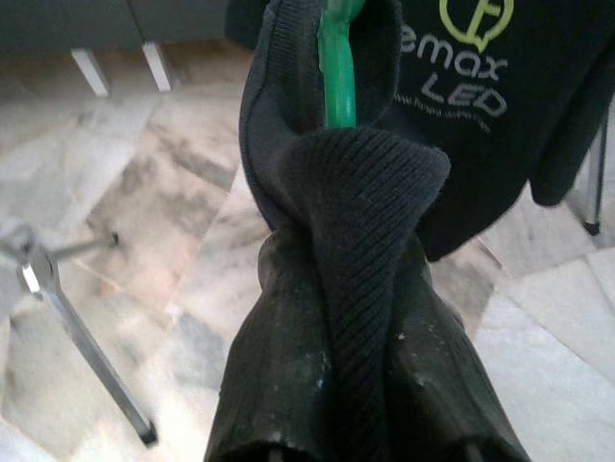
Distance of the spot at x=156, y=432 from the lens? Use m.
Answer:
Approximately 0.699m
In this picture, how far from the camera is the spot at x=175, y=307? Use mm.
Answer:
Approximately 814mm
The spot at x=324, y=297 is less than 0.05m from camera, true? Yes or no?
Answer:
No
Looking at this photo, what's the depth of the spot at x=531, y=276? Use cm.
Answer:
Approximately 85.6cm
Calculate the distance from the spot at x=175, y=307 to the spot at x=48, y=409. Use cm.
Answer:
Approximately 28.6cm
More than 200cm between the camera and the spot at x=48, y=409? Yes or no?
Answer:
No
